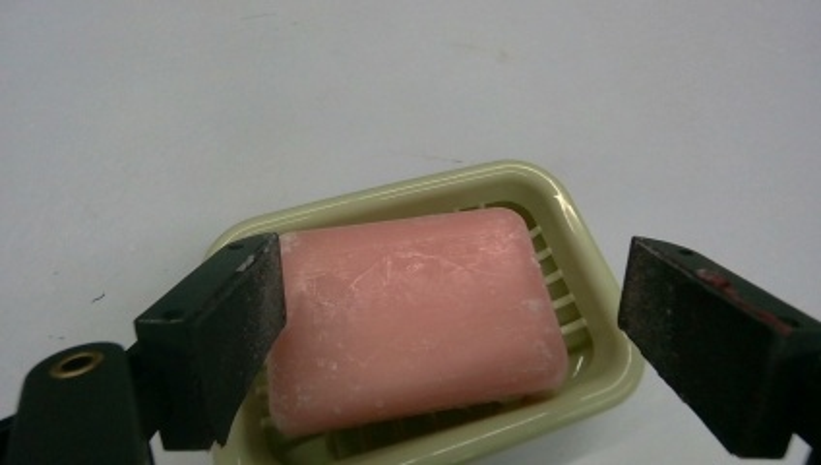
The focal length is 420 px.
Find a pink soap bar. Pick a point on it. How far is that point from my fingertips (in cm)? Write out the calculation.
Where the fingertips would meet: at (446, 260), depth ≈ 11.4 cm
Pink soap bar: at (421, 334), depth ≈ 10.6 cm
Forward = object depth - fingertip depth = 10.6 - 11.4 = -0.8 cm
Right of the fingertips ≈ -0.7 cm
Down from the fingertips ≈ 1.8 cm
Straight-line distance = √(forward² + right² + down²) = √((-0.8)² + (-0.7)² + 1.8²) = 2.1 cm
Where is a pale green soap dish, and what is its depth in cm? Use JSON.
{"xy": [448, 436], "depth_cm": 10.8}
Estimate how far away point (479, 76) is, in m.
0.211
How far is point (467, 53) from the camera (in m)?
0.218
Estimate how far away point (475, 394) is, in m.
0.106
